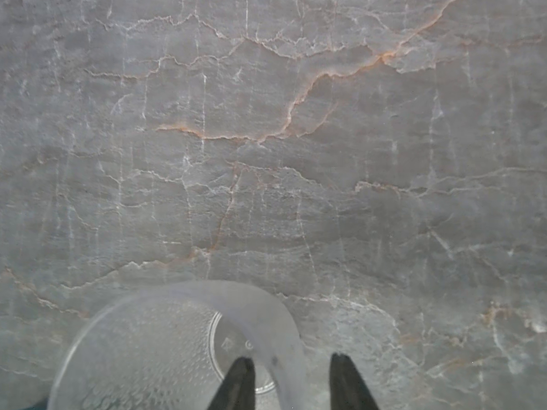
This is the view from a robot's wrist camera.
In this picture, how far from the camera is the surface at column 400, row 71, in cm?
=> Roughly 15.5 cm
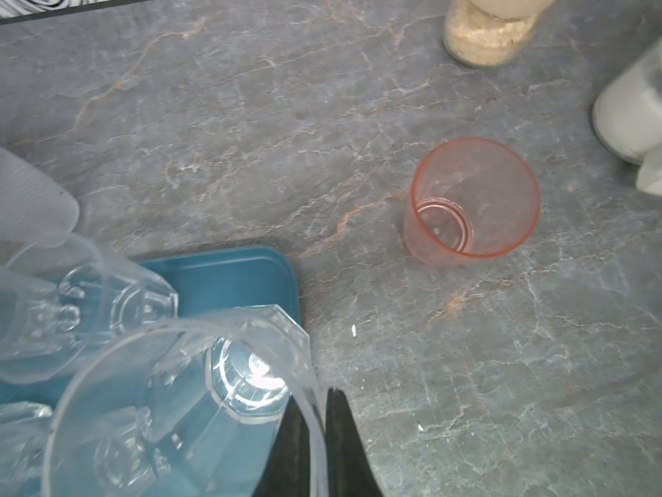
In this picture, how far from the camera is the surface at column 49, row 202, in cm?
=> Roughly 23.9 cm
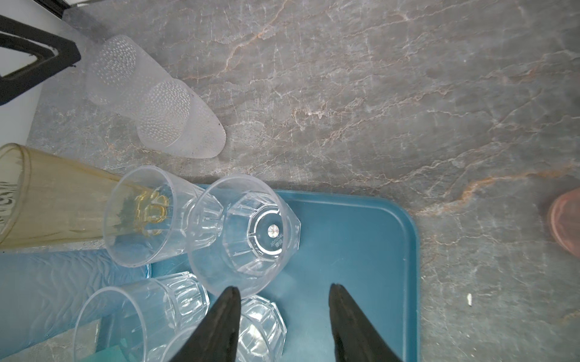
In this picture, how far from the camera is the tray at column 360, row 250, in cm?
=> Roughly 20.3 cm
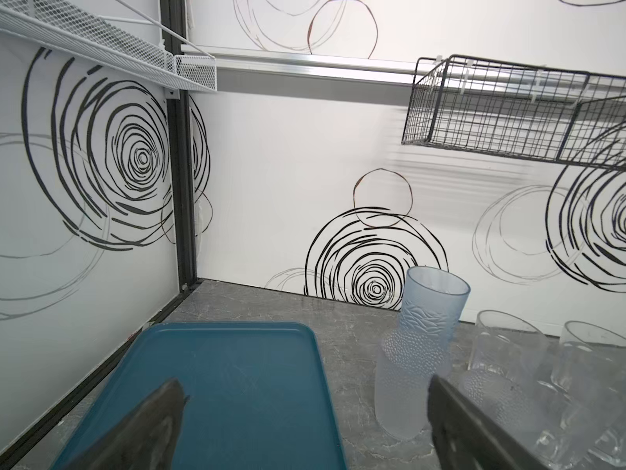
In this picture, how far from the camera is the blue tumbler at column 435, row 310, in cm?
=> Roughly 35.3 cm
